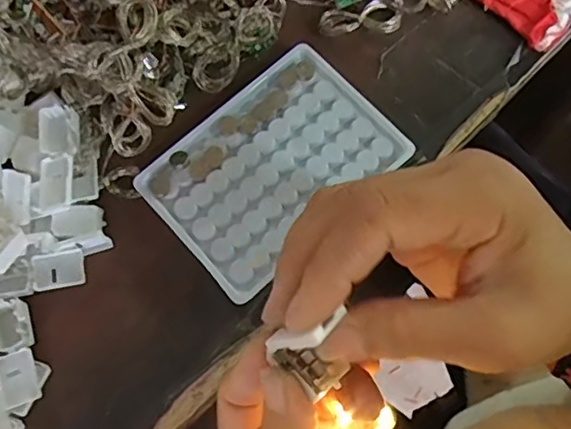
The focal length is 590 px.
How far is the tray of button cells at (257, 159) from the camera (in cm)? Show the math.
Edges: (184, 244), (357, 91)
Real size ≈ 13.1 cm
Apparent size = √((357 - 184)² + (244 - 91)²) = 231 px
Distance = focal length × real size / apparent size = 590 × 13.1 / 231 = 33.5 cm
